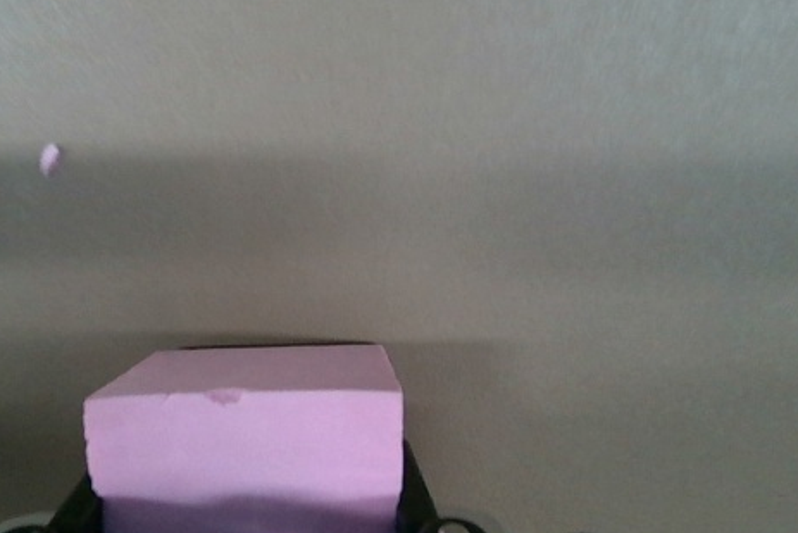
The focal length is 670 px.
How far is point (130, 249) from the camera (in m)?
0.186
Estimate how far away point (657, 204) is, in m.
0.167
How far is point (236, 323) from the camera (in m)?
0.186
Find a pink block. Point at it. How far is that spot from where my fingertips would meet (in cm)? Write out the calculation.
Where the fingertips would meet: at (258, 466), depth: about 16.4 cm
Pink block: at (247, 466), depth: about 12.5 cm
Ahead = object depth - fingertip depth = 12.5 - 16.4 = -3.9 cm
Right of the fingertips: about 0.0 cm
Down from the fingertips: about -1.4 cm
Distance = sqrt(ahead^2 + right^2 + down^2) = sqrt((-3.9)^2 + 0.0^2 + (-1.4)^2) = 4.1 cm
